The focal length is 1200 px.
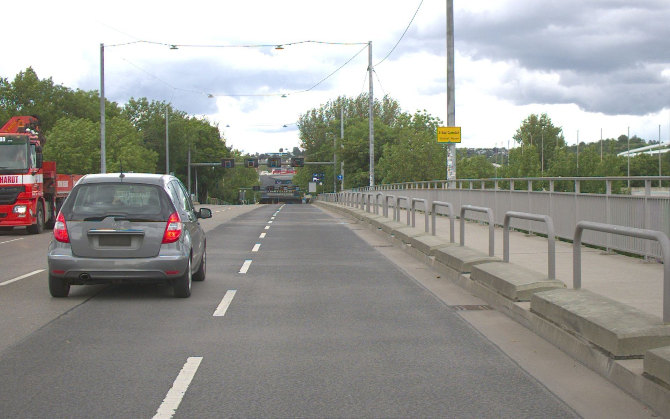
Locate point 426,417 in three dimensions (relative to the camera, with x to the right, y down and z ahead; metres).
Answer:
(0.63, 1.40, 7.97)

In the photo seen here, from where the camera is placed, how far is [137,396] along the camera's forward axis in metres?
8.63

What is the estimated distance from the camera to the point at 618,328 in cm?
972

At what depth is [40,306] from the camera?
1445cm

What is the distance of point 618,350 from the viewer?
9.17 m

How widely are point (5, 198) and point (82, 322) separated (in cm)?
2220

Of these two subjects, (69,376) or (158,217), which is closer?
(69,376)

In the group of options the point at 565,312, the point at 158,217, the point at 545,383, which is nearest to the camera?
the point at 545,383

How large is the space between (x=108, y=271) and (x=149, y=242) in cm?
58

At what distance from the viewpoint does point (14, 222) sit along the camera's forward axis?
34.1 m

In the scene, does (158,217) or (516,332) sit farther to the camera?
(158,217)

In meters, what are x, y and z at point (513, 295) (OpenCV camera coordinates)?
(2.08, 1.03, 13.80)

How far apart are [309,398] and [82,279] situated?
5.95 metres

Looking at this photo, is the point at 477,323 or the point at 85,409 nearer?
the point at 85,409

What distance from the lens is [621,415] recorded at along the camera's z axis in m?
8.05

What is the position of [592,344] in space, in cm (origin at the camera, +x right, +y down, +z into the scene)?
(216, 116, 999)

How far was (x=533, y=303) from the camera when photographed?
13045 mm

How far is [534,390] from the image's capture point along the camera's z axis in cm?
903

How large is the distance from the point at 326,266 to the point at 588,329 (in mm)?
11524

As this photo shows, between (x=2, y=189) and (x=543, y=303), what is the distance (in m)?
24.5

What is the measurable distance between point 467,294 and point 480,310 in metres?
2.08

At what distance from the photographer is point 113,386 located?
8.95 metres

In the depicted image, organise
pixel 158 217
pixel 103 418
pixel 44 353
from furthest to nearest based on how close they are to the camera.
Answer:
pixel 158 217 > pixel 44 353 > pixel 103 418
